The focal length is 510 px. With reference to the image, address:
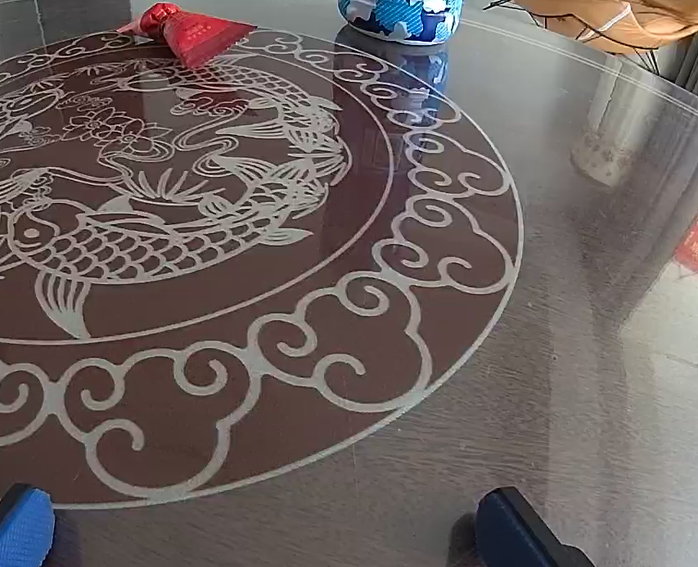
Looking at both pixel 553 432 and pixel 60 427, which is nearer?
pixel 60 427

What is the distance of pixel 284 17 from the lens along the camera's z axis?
352 mm

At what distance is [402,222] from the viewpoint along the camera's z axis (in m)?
0.189

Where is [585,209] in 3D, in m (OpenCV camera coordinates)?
(0.113, -0.037, 0.220)

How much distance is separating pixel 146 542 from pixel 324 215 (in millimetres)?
127

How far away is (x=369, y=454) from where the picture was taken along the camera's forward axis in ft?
0.409

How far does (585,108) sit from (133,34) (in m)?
0.322

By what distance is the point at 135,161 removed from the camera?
7.82 inches

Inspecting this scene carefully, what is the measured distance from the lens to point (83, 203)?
177 mm

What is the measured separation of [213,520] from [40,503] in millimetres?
41

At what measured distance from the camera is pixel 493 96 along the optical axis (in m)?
0.290

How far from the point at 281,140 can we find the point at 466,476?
16.2 centimetres

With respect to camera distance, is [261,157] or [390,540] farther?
[261,157]

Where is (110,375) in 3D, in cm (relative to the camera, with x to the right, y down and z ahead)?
(-6.6, 2.5, 12.8)

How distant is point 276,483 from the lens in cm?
11.5

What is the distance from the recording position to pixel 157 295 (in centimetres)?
15.0

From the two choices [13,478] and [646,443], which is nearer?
[13,478]

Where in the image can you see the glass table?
[579, 275]
